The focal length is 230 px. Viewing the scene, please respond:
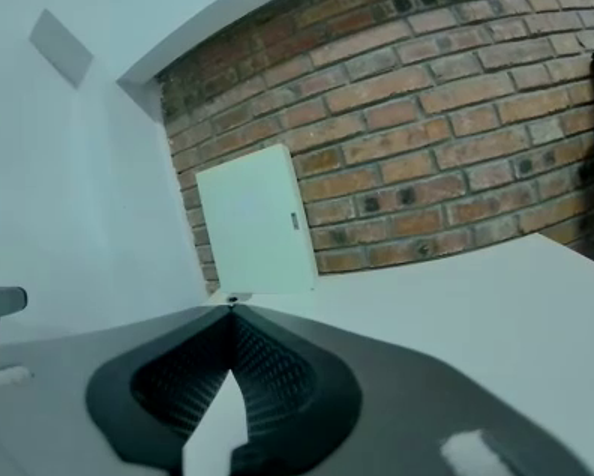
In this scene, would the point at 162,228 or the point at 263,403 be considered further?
the point at 162,228

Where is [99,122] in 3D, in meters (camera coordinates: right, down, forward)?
(-0.486, -0.282, 0.378)

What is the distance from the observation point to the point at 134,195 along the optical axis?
473 mm

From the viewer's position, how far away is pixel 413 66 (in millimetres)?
395

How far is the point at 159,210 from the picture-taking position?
1.801 ft

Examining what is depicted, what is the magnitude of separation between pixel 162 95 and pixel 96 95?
0.703 feet

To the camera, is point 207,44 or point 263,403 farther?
point 207,44

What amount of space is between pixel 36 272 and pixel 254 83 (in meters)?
0.713

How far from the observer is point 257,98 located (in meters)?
0.484

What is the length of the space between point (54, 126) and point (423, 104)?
913 millimetres

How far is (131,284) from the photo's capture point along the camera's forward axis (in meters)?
0.477

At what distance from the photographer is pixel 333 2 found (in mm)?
371

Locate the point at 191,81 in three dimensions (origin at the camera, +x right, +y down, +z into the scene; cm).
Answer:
(-28.5, -44.7, 50.1)

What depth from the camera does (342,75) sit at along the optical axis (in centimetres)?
43.2

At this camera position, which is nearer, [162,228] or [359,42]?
[359,42]

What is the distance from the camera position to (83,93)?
0.371 m

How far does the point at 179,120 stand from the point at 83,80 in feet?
1.093

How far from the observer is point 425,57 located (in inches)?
15.06

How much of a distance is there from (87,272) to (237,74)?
2.179ft

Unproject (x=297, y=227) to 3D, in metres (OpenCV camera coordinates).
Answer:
(0.002, -0.022, 0.482)

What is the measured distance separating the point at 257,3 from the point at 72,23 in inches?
20.42
